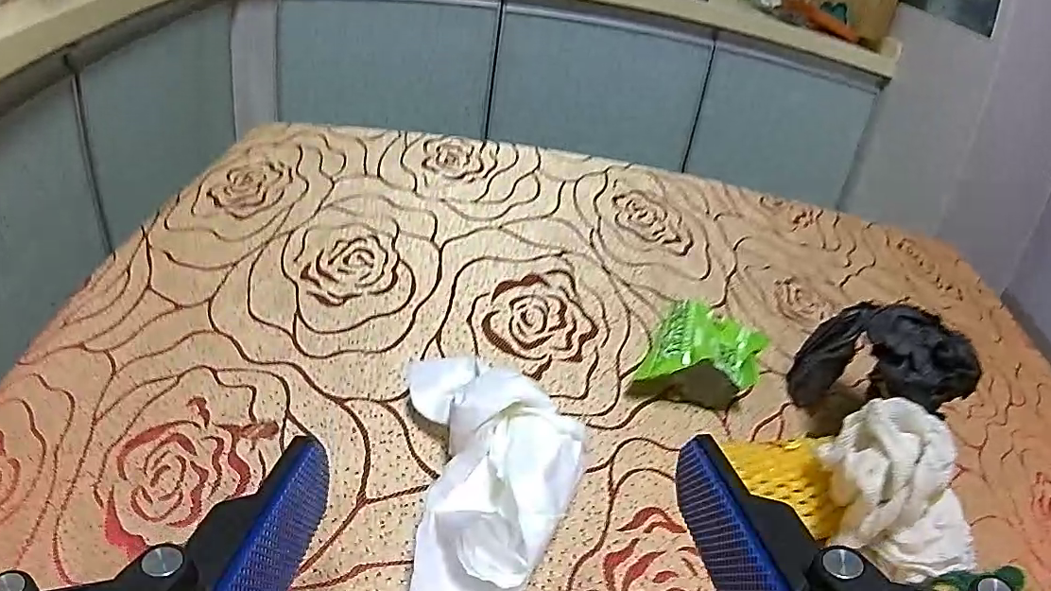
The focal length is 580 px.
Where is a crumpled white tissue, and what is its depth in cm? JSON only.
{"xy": [492, 484], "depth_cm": 16.3}
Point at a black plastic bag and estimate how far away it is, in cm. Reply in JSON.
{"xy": [886, 353], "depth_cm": 19.0}
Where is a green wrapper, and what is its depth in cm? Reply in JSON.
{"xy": [699, 347], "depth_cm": 22.9}
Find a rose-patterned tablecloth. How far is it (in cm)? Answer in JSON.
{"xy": [347, 257], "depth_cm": 30.0}
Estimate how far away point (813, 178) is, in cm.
101.8
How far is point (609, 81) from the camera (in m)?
0.91
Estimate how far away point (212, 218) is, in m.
0.32
